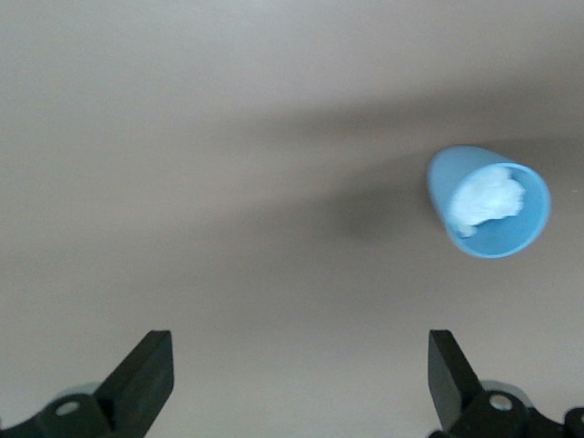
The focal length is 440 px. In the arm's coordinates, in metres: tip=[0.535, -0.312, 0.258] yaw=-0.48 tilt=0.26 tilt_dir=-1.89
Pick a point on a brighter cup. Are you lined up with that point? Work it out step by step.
Brighter cup: pixel (498, 238)
Where the gripper would land: (305, 147)
Error right in the picture: about 0.158 m
Error up in the picture: about -0.060 m
Picture right, in the arm's axes = (cos(yaw), sin(yaw)) = (cos(-0.48), sin(-0.48)) = (0.887, -0.462)
Picture up, in the arm's axes = (-sin(yaw), cos(yaw)) = (0.462, 0.887)
Move = error right * picture right + error up * picture up = 0.158 * (0.887, -0.462) + (-0.060) * (0.462, 0.887) = (0.112, -0.126) m
New position = tip + move = (0.535, -0.312) + (0.112, -0.126) = (0.647, -0.438) m
Length of the move = sqrt(0.112^2 + (-0.126)^2) = 0.169 m
Lined up (within 0.02 m)? 0.169 >= 0.02, so no
